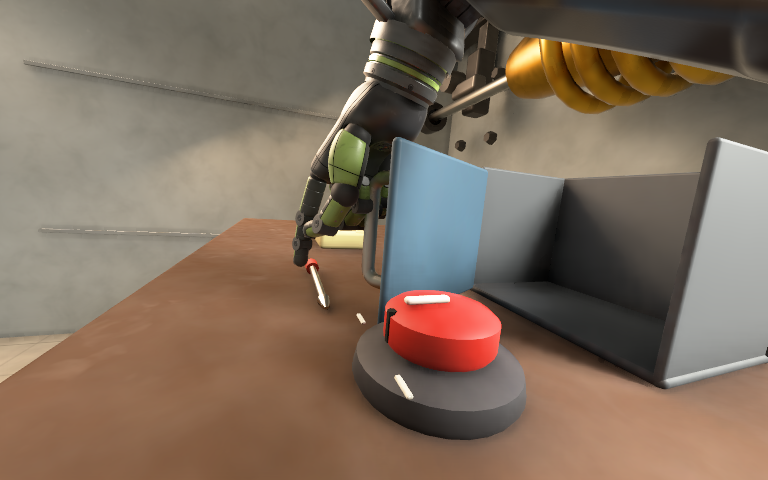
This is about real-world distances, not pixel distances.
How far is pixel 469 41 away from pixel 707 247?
89.25 inches

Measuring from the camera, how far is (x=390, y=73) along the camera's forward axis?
0.19 m

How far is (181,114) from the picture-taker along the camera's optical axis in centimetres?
166.1

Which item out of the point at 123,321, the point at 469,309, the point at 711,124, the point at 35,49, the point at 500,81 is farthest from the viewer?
the point at 35,49

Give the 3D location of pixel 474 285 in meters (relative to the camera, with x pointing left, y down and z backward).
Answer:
(-0.110, 0.055, -0.341)

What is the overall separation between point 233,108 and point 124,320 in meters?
1.93

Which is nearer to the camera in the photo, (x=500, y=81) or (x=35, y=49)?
(x=500, y=81)

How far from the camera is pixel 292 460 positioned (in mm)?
107

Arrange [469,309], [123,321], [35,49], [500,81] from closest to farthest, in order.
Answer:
[469,309] → [123,321] → [500,81] → [35,49]

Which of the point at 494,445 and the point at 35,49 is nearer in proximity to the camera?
the point at 494,445

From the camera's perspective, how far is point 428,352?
13.5 centimetres

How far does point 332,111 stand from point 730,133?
187.3 centimetres

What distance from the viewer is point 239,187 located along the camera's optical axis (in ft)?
5.98

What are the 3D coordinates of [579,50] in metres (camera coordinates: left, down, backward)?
(-0.515, -0.500, -0.738)

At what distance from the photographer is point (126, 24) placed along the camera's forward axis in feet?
4.98

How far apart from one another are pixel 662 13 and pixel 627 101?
1002mm

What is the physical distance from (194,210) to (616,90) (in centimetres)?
209.7

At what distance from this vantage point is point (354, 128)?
0.701 ft

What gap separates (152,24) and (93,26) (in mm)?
268

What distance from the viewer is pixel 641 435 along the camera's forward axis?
5.27 inches

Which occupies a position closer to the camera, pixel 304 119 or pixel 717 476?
pixel 717 476

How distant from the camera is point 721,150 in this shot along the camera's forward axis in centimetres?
15.2

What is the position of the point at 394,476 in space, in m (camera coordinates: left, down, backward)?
(-0.004, 0.088, -0.104)
